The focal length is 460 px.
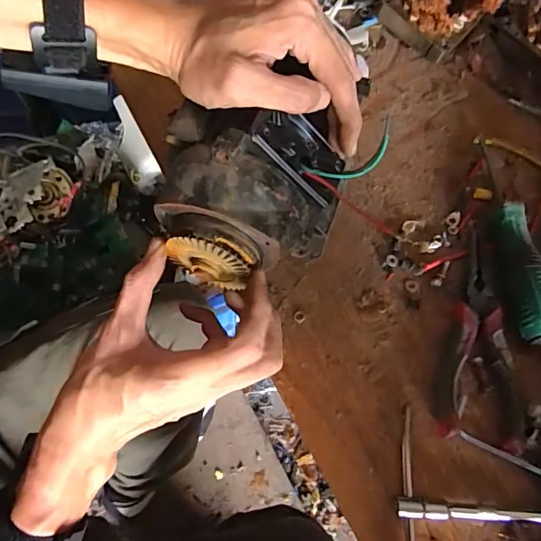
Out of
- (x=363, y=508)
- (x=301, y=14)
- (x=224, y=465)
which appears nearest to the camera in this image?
(x=301, y=14)

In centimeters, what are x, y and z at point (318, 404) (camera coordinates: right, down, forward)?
(3.3, 9.3, 31.7)

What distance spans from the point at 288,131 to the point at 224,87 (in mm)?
54

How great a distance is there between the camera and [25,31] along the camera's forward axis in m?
0.26

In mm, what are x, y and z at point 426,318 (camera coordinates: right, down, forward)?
(116, 36, 343)

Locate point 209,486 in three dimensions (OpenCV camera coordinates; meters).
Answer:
(-0.123, 0.436, 0.917)

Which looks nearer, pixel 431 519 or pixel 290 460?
pixel 431 519

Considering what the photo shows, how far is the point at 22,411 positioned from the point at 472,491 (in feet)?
1.37

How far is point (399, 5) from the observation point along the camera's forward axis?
449 millimetres

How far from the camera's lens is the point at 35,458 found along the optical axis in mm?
274

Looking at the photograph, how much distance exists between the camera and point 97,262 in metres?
0.67

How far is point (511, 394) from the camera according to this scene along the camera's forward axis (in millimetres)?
302

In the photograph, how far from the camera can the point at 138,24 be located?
0.27 metres

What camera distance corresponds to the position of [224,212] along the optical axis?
267mm

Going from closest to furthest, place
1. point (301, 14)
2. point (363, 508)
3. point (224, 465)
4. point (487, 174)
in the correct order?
1. point (301, 14)
2. point (363, 508)
3. point (487, 174)
4. point (224, 465)

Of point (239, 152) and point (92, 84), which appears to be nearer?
point (239, 152)

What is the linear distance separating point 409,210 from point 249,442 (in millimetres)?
724

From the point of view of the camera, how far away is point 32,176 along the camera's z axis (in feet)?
2.19

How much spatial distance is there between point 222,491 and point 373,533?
71.0cm

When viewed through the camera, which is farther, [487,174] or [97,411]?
[487,174]

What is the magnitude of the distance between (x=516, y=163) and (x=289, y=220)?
24.6 centimetres

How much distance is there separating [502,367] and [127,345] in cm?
24.6

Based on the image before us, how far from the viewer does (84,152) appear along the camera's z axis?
77.9cm
